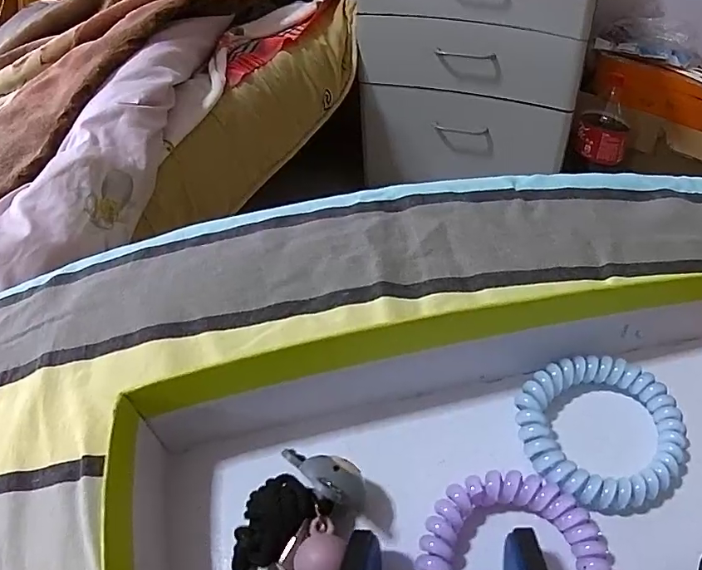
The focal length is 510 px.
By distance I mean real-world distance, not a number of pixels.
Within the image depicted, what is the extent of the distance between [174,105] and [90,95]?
0.387 feet

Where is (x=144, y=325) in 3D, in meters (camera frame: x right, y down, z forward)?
(-0.082, 0.012, 0.191)

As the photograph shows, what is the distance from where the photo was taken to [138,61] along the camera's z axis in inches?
22.04

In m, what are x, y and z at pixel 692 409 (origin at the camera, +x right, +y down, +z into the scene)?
(0.113, 0.036, 0.139)

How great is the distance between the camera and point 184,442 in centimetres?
14.2

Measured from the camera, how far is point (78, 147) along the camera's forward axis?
0.44 meters

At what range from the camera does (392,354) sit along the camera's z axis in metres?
0.14

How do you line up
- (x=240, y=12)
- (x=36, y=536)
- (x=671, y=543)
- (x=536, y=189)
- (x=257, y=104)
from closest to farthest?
(x=671, y=543), (x=36, y=536), (x=536, y=189), (x=257, y=104), (x=240, y=12)

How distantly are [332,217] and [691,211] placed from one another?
0.18 metres

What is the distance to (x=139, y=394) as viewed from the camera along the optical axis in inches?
5.12

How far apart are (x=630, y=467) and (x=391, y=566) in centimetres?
7.7

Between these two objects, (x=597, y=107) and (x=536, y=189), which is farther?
(x=597, y=107)

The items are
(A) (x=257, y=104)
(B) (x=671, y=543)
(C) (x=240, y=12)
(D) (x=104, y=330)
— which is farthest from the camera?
(C) (x=240, y=12)

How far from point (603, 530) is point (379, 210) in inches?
6.18

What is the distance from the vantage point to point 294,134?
0.80 metres

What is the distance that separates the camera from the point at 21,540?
0.13 meters

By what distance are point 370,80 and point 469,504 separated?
2.945ft

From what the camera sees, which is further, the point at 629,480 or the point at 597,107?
the point at 597,107

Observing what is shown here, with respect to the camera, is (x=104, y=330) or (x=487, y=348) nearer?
(x=487, y=348)

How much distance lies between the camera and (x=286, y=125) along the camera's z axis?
776mm

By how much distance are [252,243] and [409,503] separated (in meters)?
0.13

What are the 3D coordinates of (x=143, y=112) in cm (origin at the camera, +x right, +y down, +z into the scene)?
(-22.8, -19.8, 50.8)

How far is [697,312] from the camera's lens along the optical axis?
0.492 feet
